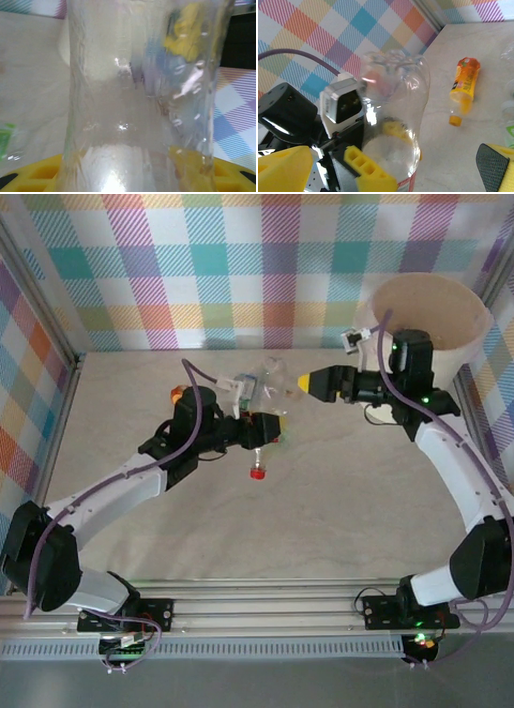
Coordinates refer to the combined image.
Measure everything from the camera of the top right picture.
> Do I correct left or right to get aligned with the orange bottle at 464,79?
right
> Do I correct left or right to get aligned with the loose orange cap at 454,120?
right
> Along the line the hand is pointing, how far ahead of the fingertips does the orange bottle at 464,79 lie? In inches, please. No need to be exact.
14
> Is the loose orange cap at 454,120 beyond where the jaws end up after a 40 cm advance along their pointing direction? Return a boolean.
False
